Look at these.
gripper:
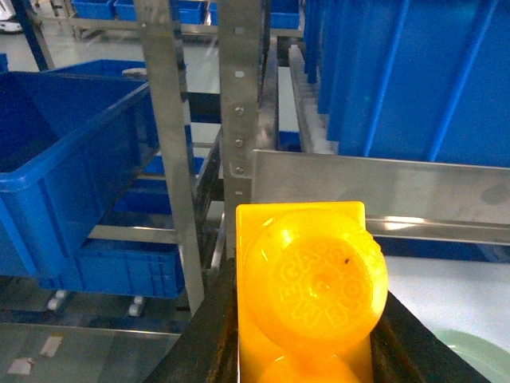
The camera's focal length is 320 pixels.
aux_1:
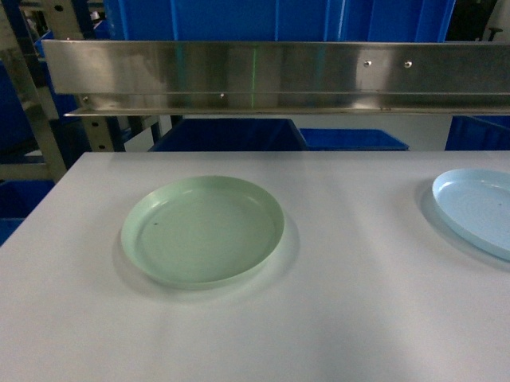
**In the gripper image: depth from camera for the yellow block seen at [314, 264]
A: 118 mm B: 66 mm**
B

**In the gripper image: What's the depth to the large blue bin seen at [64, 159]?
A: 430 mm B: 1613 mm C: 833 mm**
A

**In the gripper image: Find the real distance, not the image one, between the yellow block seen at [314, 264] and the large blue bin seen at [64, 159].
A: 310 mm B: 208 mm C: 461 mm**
C

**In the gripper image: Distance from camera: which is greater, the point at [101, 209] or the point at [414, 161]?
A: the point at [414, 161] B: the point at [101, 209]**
B

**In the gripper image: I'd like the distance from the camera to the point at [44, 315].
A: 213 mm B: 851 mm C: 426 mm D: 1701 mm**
B

